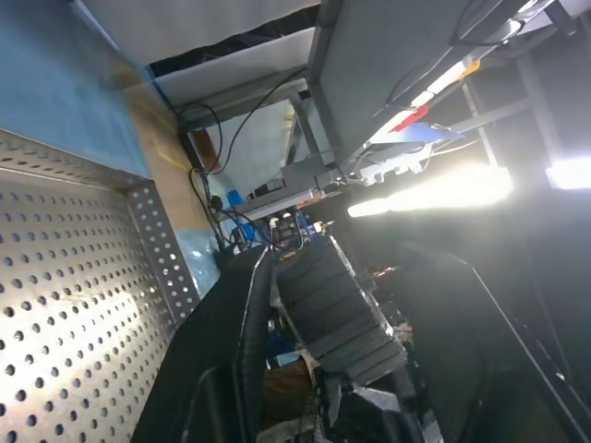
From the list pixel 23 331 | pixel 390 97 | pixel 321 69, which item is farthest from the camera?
pixel 321 69

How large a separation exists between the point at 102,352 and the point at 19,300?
8.2 cm

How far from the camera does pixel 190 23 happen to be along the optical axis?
652 millimetres

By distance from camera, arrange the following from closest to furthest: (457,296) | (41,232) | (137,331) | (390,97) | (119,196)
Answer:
(457,296) → (41,232) → (137,331) → (119,196) → (390,97)

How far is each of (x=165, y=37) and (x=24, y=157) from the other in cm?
52.6

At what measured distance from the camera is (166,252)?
447 millimetres

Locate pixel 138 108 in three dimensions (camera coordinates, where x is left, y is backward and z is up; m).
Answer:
(0.278, -0.643, 0.207)

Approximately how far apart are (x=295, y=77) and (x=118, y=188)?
30.46 inches

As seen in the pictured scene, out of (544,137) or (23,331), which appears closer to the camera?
(23,331)

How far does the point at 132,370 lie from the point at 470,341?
1.016ft

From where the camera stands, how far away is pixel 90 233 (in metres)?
0.32

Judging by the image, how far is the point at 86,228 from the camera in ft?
1.04

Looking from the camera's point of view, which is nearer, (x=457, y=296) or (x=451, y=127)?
(x=457, y=296)

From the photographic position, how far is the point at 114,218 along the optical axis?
1.263ft

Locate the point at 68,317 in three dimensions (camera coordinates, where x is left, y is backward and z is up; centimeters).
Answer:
(15.7, -25.1, -6.4)

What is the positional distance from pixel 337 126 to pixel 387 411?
36.21 inches

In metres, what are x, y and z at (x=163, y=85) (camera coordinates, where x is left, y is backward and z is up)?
(0.318, -0.878, 0.339)

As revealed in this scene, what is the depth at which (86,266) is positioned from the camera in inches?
11.63

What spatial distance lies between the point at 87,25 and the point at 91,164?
14.20 inches

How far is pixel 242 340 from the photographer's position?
0.07 meters

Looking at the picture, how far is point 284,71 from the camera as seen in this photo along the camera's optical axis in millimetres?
1032

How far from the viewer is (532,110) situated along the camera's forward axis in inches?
45.17

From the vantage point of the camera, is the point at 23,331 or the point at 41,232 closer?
the point at 23,331
